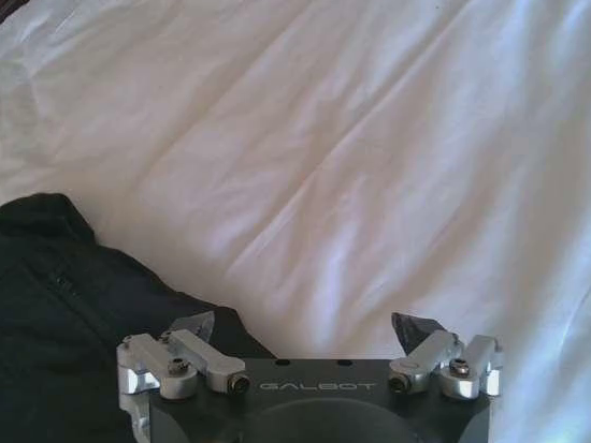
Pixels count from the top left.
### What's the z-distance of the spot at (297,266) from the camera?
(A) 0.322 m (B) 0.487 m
A

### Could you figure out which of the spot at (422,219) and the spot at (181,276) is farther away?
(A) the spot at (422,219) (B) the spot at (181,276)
B

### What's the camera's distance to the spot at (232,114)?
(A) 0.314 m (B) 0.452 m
B

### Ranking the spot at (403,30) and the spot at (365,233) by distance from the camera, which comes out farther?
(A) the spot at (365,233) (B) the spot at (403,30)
B

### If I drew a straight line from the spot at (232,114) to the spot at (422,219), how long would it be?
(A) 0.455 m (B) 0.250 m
B

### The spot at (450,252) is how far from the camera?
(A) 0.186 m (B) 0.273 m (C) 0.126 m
B

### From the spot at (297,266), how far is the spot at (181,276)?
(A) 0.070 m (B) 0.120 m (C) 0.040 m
B

